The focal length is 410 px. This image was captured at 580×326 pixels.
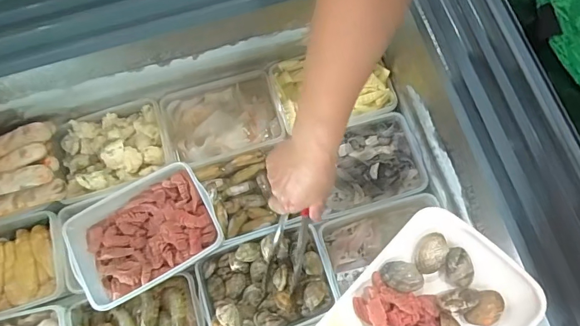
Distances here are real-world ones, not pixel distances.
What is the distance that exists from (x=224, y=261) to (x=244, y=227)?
54 mm

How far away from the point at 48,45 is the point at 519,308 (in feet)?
1.854

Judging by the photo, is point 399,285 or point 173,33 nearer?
point 399,285

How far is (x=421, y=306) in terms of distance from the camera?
1.255ft

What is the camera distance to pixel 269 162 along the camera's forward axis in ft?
1.554

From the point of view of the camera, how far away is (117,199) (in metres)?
0.542

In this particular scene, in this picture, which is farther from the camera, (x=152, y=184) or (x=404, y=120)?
(x=404, y=120)

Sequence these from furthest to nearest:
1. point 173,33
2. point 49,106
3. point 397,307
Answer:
point 49,106, point 173,33, point 397,307

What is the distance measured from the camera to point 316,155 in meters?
0.437

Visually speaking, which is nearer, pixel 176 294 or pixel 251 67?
pixel 176 294

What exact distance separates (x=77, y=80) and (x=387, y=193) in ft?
1.492

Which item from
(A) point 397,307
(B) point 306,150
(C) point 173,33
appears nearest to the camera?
(A) point 397,307

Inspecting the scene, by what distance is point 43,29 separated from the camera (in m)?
0.471

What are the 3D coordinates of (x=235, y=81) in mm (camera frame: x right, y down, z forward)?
(-87, -129, 653)

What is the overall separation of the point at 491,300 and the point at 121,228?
0.451 meters

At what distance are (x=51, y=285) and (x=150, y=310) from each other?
16.2cm

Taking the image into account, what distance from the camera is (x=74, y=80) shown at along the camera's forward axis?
54.3 cm

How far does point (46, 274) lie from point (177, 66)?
0.349 m

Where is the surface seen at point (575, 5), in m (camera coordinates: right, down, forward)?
(0.173, -0.095, 0.250)

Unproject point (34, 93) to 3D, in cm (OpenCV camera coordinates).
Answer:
(-33.5, -9.2, 54.1)

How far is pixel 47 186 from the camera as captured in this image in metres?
0.561

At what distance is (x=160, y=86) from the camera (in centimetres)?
61.1

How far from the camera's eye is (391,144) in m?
0.623
